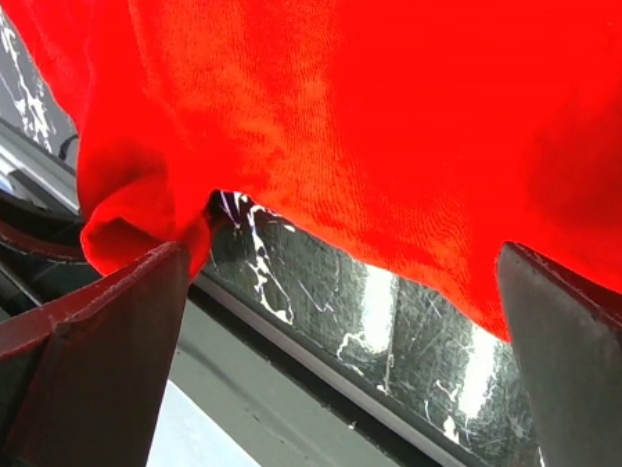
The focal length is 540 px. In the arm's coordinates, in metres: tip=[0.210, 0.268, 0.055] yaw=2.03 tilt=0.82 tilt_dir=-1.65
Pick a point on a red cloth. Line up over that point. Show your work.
Red cloth: pixel (448, 54)
Spot straight below the gripper: (424, 203)
Gap right in the picture ≈ 0.004 m
Gap up in the picture ≈ 0.048 m
Picture right, in the arm's axes = (cos(yaw), sin(yaw)) = (cos(2.03), sin(2.03)) = (-0.443, 0.896)
Picture up, in the arm's axes = (-sin(yaw), cos(yaw)) = (-0.896, -0.443)
Move = gap right * picture right + gap up * picture up = 0.004 * (-0.443, 0.896) + 0.048 * (-0.896, -0.443) = (-0.045, -0.018) m
Target = tip + move = (0.210, 0.268) + (-0.045, -0.018) = (0.165, 0.250) m
Distance to move = sqrt((-0.045)^2 + (-0.018)^2) = 0.048 m
Lined up to begin with (within 0.02 m)? 0.048 >= 0.02, so no
